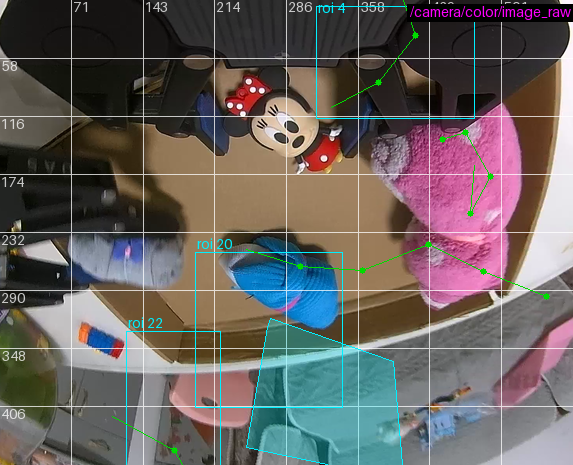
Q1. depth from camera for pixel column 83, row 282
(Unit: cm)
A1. 15.3

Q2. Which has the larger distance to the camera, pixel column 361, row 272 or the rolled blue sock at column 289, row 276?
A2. pixel column 361, row 272

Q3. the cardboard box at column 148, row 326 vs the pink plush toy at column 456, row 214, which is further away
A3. cardboard box

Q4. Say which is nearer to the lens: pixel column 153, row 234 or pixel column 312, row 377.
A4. pixel column 153, row 234

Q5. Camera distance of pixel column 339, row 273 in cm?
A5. 23.8

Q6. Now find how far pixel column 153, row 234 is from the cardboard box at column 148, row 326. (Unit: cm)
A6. 12.7

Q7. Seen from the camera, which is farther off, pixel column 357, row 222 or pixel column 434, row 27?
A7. pixel column 357, row 222

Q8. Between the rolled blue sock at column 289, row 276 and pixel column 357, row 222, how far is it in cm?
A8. 6.6

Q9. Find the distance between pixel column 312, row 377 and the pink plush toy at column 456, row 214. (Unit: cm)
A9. 92.0

